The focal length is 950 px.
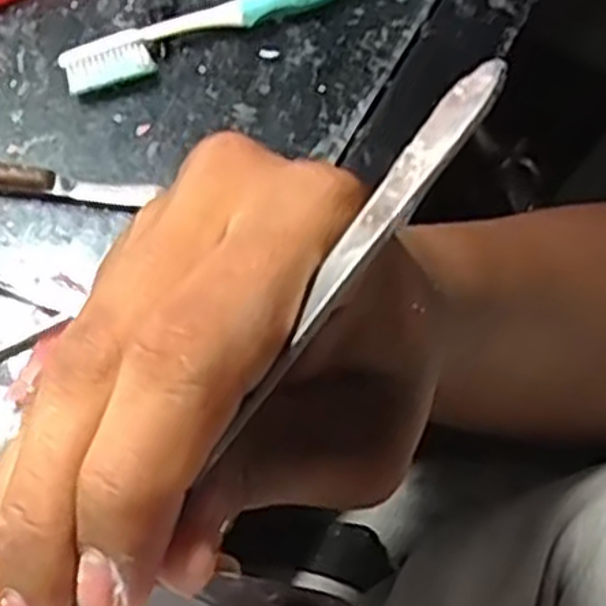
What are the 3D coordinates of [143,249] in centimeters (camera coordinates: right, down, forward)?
(-3.1, -1.0, 18.1)

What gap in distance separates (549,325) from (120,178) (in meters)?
0.17

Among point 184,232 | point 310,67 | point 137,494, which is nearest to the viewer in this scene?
point 137,494

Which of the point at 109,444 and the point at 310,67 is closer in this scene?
the point at 109,444

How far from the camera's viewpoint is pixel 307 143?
0.38 metres

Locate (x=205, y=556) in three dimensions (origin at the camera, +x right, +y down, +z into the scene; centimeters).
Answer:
(-1.7, 4.4, 16.2)

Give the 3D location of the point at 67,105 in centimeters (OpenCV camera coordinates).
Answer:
(-9.4, -7.9, 37.4)

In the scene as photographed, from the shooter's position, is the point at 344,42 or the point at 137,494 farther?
the point at 344,42

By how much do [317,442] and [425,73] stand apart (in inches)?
9.41

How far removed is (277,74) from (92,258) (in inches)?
4.23

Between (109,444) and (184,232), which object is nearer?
(109,444)

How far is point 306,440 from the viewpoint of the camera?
7.71 inches

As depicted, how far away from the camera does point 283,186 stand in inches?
7.33

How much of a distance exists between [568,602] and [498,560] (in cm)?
2.7

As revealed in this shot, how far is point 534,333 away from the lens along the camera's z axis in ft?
1.05

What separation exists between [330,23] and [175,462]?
283 millimetres

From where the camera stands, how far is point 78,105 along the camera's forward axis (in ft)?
1.23

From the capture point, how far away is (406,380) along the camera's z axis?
0.677 ft

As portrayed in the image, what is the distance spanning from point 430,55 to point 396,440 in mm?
240

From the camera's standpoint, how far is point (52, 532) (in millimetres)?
159

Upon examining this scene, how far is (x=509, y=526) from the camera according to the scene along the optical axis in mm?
344

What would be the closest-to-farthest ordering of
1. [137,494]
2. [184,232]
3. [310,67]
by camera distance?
[137,494], [184,232], [310,67]

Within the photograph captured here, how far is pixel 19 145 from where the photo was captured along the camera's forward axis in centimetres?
36.7
